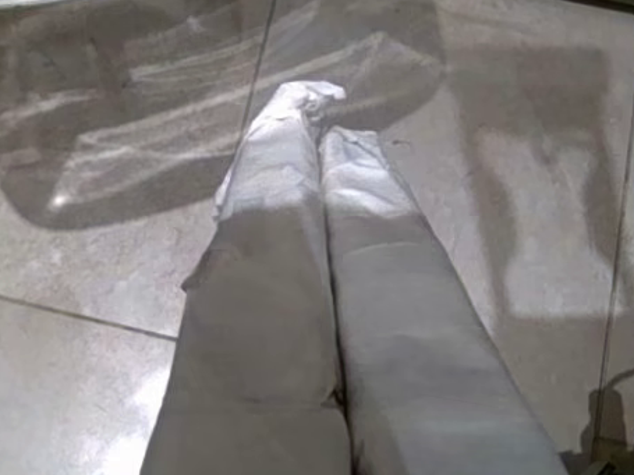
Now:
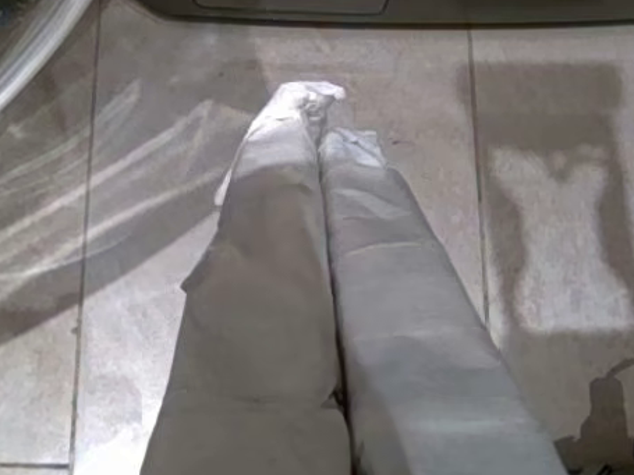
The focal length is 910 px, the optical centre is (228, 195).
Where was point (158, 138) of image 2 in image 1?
[326, 58]
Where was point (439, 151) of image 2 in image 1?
[595, 125]
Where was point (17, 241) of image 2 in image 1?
[176, 125]
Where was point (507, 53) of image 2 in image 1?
out of view
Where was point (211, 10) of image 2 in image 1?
out of view
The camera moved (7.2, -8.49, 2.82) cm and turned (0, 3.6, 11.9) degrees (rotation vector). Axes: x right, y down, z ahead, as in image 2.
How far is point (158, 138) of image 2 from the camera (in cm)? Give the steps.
Same point in image 1: (326, 58)
Lens distortion: small
Without the rotation = (326, 58) rotated by (0, -3.6, -11.9) degrees = (239, 47)
Parallax in y = 47 − 138 = -91 px
Pixels from centre = 47 − 195 = -148 px
Depth = (focal length × move down − pixels from centre × move ahead) ÷ parallax = (910 × (-8.49) − (-148) × 2.82) ÷ (-91) = (-7725.9 − (-417.36)) ÷ (-91) = -7308.54 ÷ (-91) = 80.3 cm
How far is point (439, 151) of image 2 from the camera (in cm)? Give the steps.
Same point in image 1: (595, 125)
Lens distortion: small
Without the rotation = (595, 125) rotated by (0, -3.6, -11.9) degrees = (509, 60)
Parallax in y = 60 − 151 = -91 px
Pixels from centre = 60 − 195 = -135 px
Depth = (focal length × move down − pixels from centre × move ahead) ÷ parallax = (910 × (-8.49) − (-135) × 2.82) ÷ (-91) = (-7725.9 − (-380.7)) ÷ (-91) = -7345.2 ÷ (-91) = 80.7 cm
